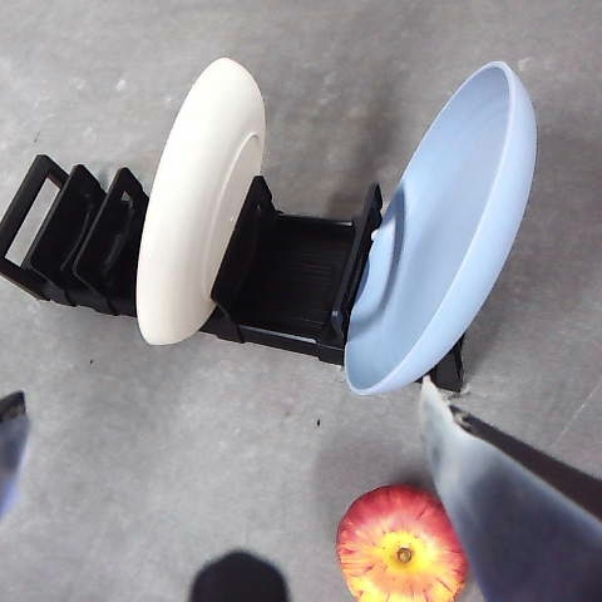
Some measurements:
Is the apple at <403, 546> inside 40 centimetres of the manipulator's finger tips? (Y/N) Y
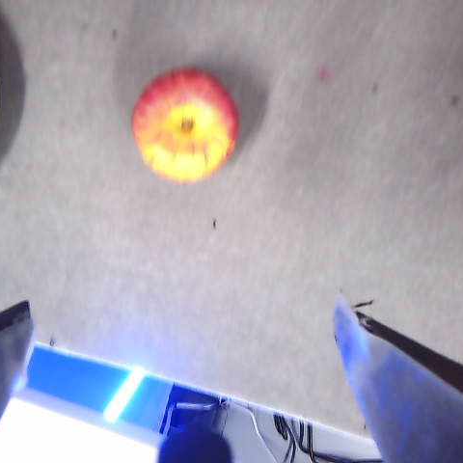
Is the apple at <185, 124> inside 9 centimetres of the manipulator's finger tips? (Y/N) N
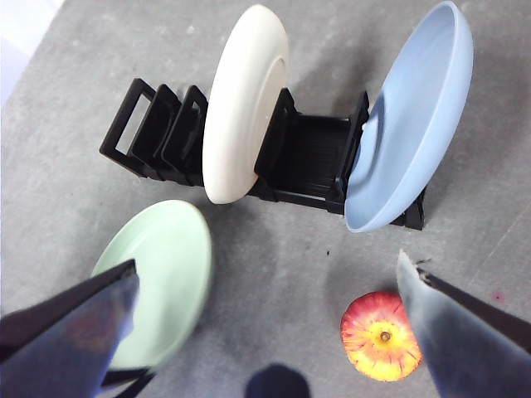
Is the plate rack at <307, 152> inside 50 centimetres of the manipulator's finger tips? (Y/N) Y
